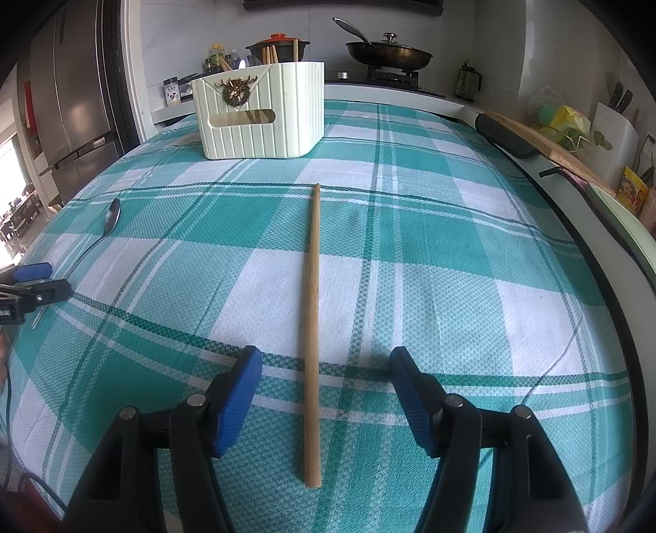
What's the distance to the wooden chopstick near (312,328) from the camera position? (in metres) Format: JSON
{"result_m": 0.13}

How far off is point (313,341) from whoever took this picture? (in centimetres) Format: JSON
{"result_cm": 13}

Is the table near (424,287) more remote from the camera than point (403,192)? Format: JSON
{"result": false}

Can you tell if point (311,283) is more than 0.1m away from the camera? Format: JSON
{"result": true}

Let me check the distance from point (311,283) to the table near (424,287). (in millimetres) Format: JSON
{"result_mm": 72}

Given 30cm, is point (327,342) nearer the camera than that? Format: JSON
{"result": true}

